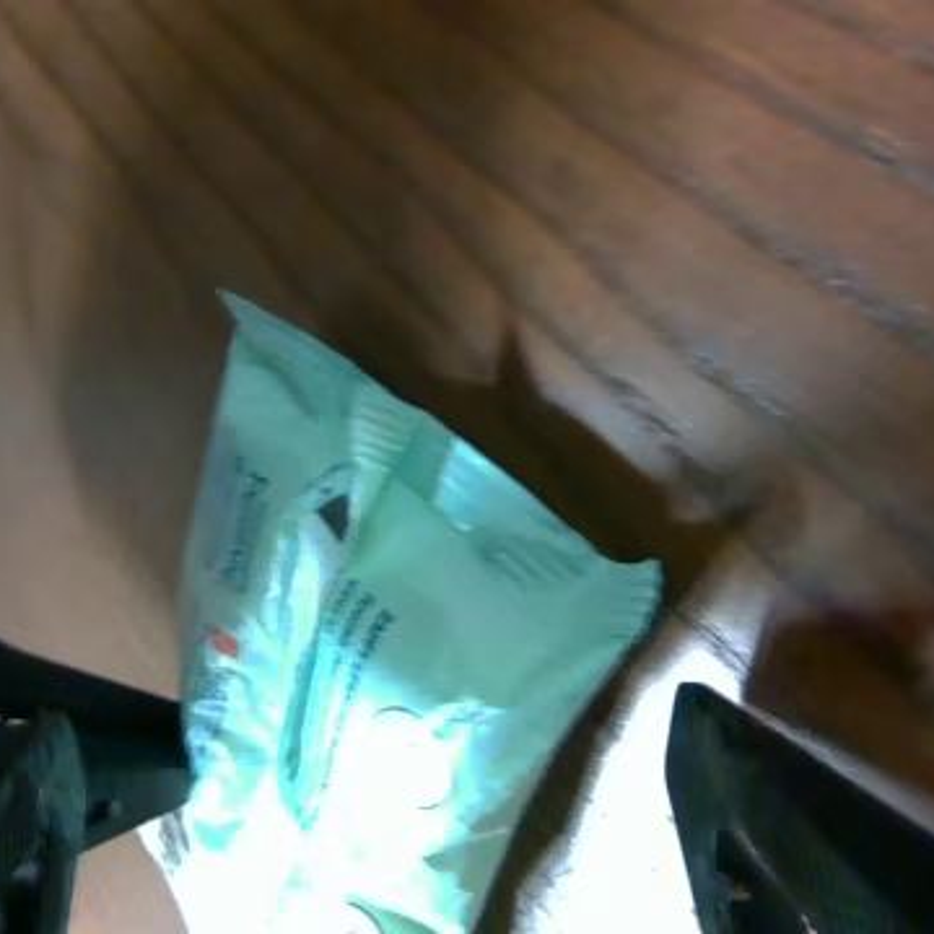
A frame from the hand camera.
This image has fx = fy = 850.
(1) Along the tool's pointing axis, how far past the tip is the wipes pack at (408, 618)? Use cm.
Solution: 2 cm more.
